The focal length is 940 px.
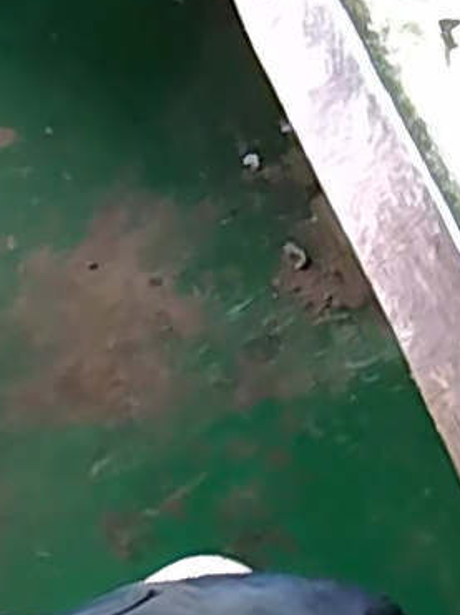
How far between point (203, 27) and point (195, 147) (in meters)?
0.209

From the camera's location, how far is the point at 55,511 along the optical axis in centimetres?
100.3

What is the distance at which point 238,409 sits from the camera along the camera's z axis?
1073mm

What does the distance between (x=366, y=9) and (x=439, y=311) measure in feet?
0.489

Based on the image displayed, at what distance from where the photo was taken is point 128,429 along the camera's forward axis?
104.3cm

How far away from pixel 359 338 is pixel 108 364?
294 millimetres

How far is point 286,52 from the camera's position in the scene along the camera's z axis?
42.9cm

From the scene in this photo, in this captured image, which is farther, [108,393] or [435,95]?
[108,393]

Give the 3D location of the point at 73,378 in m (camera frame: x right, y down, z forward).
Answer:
(-0.174, 0.078, 1.066)

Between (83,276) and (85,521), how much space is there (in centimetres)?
28.5

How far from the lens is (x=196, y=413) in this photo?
1064mm

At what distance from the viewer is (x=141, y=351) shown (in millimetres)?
1090

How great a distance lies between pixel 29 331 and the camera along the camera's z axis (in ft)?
3.566

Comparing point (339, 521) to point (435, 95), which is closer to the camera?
point (435, 95)

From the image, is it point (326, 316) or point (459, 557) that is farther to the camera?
point (326, 316)

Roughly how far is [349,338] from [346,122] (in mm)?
737

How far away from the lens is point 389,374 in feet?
3.604

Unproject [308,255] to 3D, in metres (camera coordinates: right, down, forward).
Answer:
(0.097, -0.065, 1.168)

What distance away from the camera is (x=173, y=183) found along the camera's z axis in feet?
3.971

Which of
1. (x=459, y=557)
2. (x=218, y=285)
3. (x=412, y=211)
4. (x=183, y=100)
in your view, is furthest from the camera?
(x=183, y=100)

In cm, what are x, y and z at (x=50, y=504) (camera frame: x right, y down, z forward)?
(-18.6, 20.2, 100.4)

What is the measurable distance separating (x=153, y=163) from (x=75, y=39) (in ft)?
0.826

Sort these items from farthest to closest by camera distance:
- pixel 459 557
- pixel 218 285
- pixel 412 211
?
1. pixel 218 285
2. pixel 459 557
3. pixel 412 211
